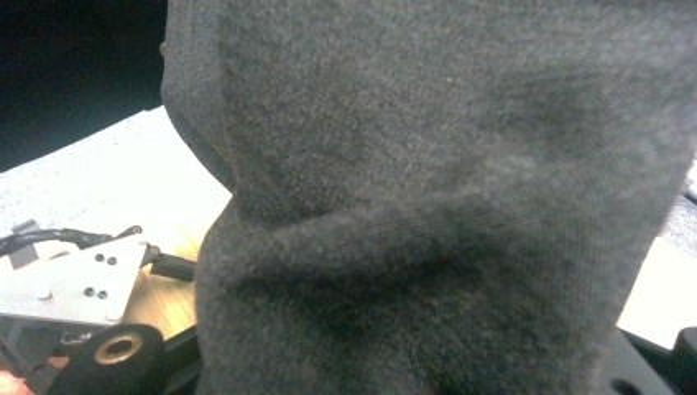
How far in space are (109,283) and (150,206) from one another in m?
0.189

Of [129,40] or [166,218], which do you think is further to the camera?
[129,40]

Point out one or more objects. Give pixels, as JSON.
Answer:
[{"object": "dark cloth", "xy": [444, 204]}]

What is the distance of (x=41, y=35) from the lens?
83.1 cm

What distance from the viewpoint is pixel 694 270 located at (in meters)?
0.352

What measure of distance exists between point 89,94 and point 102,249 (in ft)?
3.285

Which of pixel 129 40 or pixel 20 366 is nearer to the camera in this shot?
pixel 20 366

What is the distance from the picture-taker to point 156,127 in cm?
116.2

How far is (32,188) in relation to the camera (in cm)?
100.9

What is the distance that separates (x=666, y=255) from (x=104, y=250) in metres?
0.495

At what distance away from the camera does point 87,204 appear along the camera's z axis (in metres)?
0.988

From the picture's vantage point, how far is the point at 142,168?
41.86 inches

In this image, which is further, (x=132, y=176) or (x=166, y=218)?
(x=132, y=176)

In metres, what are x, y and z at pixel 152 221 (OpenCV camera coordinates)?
(-0.203, 0.025, 0.369)

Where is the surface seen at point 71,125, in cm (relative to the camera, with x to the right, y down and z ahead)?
(-78.1, -20.1, 100.2)

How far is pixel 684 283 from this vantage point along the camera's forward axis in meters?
0.344

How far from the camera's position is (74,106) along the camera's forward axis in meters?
0.973
